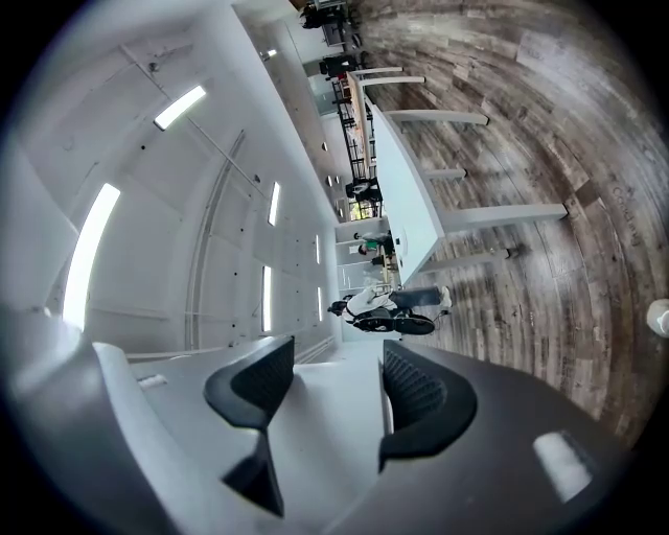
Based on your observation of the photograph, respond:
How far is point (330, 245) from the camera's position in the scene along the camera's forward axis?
6165 mm

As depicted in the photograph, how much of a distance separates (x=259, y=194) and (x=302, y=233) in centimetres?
259.3

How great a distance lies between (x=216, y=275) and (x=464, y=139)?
137.57 inches

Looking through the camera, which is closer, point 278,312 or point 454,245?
point 454,245

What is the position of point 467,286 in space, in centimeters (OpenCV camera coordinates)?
(115.1, 21.8, 117.2)

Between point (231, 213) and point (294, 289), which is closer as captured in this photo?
point (231, 213)

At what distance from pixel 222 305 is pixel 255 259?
1.35m

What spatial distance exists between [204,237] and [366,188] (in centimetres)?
293.4

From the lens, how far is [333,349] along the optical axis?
16.800ft

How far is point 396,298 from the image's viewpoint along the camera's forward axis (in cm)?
156.4

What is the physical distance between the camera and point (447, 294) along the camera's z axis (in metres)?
1.54

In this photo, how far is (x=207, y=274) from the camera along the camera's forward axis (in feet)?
6.95

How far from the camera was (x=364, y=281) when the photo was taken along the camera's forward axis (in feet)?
19.00

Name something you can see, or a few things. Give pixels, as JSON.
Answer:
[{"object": "kettle", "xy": [329, 408]}]

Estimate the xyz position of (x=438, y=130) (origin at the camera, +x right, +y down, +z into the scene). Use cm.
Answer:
(92.3, -121.2, 105.8)

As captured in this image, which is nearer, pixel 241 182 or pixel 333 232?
pixel 241 182

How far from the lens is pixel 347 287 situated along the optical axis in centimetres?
584.2

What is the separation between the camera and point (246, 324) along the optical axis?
2790mm
